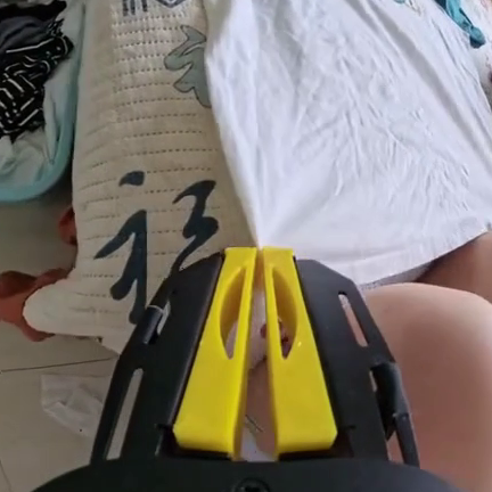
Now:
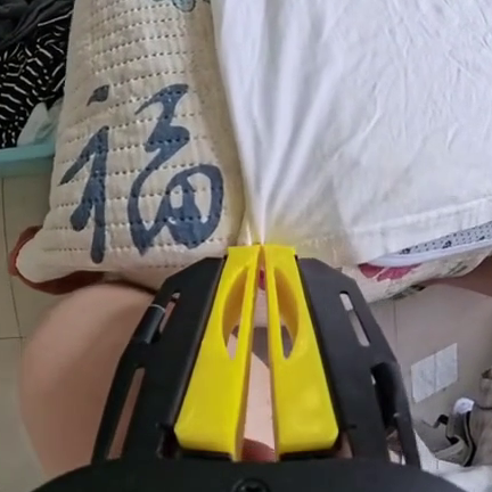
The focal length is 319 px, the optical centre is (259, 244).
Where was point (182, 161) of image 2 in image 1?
[214, 246]
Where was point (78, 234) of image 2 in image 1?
[117, 301]
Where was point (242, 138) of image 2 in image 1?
[260, 230]
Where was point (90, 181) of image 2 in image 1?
[131, 259]
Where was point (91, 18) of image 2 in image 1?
[115, 95]
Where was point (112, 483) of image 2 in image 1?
on the gripper
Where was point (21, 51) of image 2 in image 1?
out of view
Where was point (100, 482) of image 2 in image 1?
on the gripper
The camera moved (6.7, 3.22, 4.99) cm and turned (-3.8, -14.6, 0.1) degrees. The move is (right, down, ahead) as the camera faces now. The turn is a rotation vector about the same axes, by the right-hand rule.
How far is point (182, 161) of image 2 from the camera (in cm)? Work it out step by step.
Match in image 1: (214, 246)
Lens distortion: small
With the camera's turn undone = (214, 246) rotated by (3.8, 14.6, -0.1) degrees = (296, 225)
Parallax in x = 296 - 182 = 114 px
Pixels from centre = 296 - 259 = 37 px
Depth = (focal length * move right - pixels from centre * move ahead) / parallax = (319 * 6.7 - 37 * 4.99) / 114 = (2137.3 - 184.63) / 114 = 1952.67 / 114 = 17.1 cm
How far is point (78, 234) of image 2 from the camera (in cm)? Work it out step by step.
Match in image 1: (117, 301)
Lens distortion: too large to triangulate
Estimated depth: about 17.4 cm
